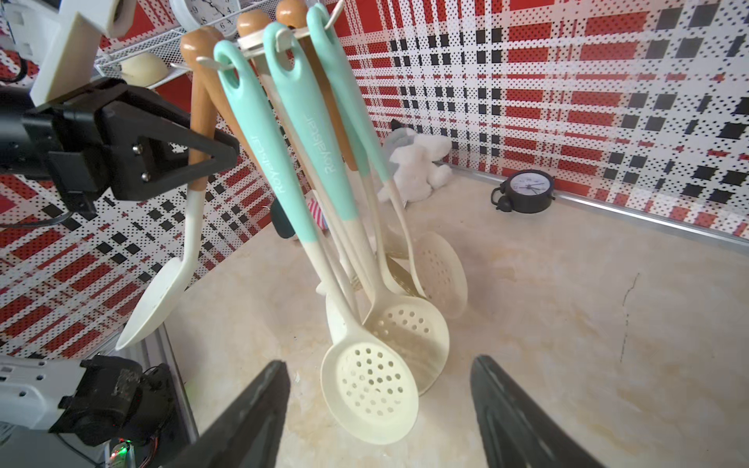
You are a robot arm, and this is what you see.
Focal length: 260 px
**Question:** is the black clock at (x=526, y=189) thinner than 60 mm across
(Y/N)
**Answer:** N

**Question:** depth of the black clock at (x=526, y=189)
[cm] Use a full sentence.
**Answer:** The black clock at (x=526, y=189) has a depth from the camera of 53.5 cm.

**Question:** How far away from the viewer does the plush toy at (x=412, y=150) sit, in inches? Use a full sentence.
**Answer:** From the lens, the plush toy at (x=412, y=150) is about 22.9 in away.

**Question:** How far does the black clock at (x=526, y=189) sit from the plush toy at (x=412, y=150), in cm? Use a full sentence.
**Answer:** Taking depth into account, the plush toy at (x=412, y=150) and the black clock at (x=526, y=189) are 24.8 cm apart.

